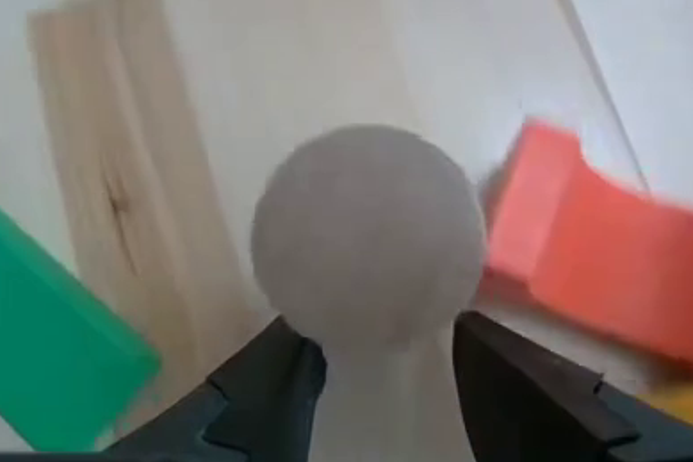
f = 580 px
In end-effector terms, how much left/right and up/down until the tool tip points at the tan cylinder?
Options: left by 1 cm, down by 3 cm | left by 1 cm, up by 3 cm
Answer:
left by 1 cm, up by 3 cm
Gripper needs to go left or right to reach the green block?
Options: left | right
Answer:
left
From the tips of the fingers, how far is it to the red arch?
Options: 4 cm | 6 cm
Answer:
6 cm
